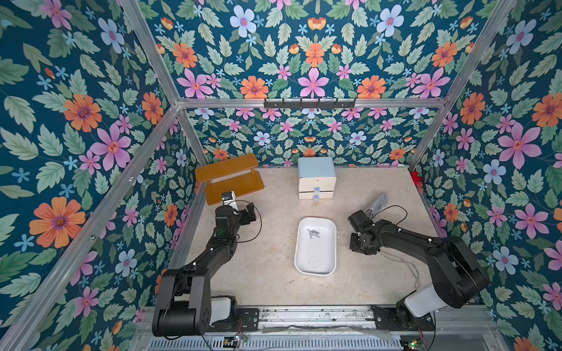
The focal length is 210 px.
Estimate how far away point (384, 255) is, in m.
0.90
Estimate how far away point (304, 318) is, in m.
0.76
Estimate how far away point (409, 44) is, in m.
0.79
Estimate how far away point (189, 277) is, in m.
0.47
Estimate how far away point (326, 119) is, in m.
1.04
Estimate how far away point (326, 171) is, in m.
0.99
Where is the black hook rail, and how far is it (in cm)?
(283, 104), 93.3 cm
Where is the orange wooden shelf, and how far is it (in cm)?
(253, 182), 116.1 cm
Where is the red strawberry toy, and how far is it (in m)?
(416, 179), 1.182 m
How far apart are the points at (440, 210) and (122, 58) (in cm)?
139.8
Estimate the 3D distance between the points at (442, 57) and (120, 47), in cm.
112.7
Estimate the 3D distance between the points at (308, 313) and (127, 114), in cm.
92.1
